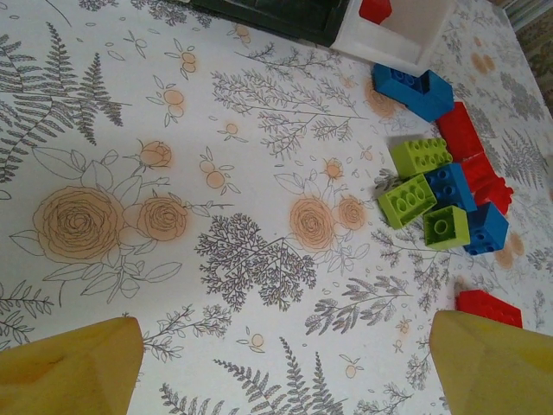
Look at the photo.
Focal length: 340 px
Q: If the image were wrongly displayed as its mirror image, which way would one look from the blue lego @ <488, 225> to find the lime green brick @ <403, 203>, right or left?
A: Right.
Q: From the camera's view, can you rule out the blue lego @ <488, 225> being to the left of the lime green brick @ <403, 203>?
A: Yes.
